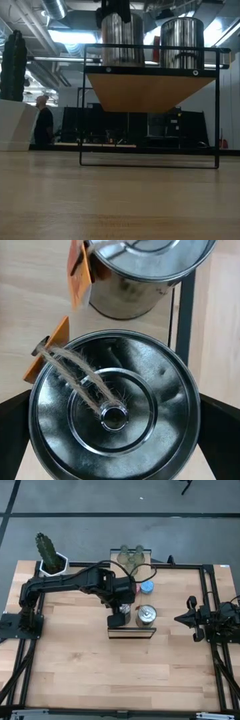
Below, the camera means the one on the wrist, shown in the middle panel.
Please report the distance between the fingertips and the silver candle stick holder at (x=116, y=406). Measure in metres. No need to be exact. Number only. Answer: 0.02
